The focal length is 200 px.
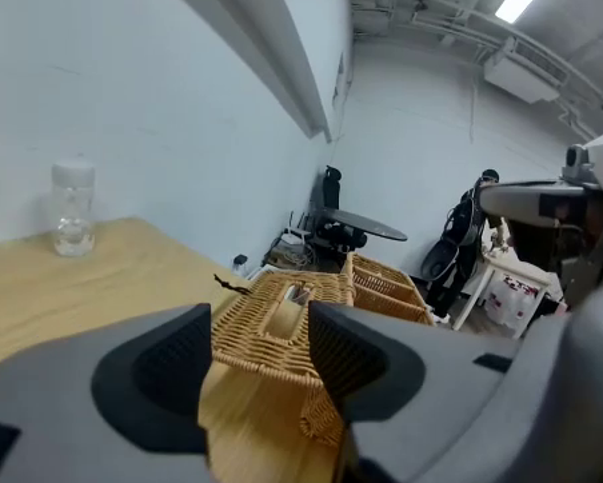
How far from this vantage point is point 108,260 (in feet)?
0.77

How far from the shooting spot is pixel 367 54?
6.730ft

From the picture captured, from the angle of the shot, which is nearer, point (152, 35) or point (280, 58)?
point (152, 35)

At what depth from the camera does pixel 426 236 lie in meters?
2.60

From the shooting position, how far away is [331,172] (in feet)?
7.58

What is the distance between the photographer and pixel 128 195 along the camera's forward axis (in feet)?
1.12

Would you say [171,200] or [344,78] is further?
[344,78]

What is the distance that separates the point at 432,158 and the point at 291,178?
198.7cm

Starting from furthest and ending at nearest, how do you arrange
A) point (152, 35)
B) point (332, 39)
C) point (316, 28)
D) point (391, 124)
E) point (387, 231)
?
point (391, 124)
point (387, 231)
point (332, 39)
point (316, 28)
point (152, 35)

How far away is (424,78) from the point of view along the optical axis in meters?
2.02

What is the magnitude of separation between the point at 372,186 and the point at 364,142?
58.1 centimetres

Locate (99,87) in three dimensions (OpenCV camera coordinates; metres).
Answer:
(-0.348, -0.267, 0.173)

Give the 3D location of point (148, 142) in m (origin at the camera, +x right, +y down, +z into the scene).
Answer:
(-0.345, -0.224, 0.336)

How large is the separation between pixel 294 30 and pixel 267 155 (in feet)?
2.10

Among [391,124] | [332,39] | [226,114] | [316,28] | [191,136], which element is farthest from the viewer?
[391,124]

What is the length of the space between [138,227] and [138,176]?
12.4 centimetres

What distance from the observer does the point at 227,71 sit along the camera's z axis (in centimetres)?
47.3

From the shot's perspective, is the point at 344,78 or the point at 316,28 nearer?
the point at 316,28

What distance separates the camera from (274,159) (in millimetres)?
1150

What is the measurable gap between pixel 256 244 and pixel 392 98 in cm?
255.5

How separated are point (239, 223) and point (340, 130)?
2167 mm

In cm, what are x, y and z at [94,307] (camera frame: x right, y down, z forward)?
(-24.5, 9.6, 16.4)

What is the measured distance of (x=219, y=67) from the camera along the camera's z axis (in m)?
0.43
